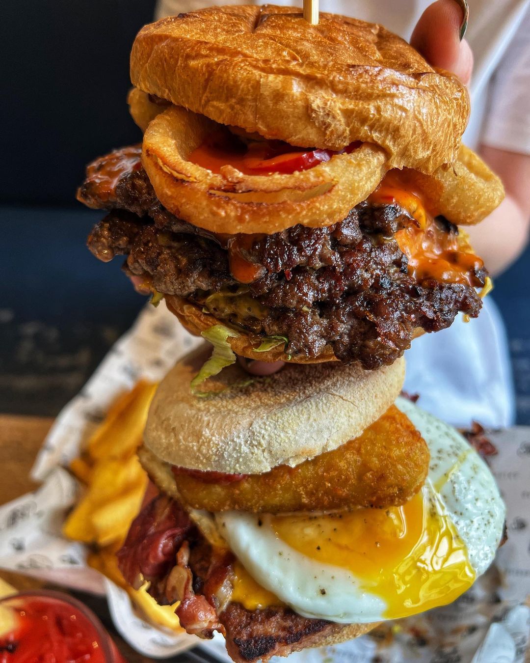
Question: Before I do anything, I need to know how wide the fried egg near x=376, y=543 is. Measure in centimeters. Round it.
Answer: About 11 centimeters.

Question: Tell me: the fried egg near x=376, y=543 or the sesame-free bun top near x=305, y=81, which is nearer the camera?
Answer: The sesame-free bun top.

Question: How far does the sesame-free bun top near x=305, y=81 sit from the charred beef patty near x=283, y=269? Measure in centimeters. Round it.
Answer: About 6 centimeters.

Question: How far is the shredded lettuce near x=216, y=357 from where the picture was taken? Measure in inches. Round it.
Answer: About 11 inches.

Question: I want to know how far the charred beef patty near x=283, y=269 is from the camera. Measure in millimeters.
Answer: About 243 millimeters.

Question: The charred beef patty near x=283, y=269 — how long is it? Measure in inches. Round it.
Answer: About 5 inches.

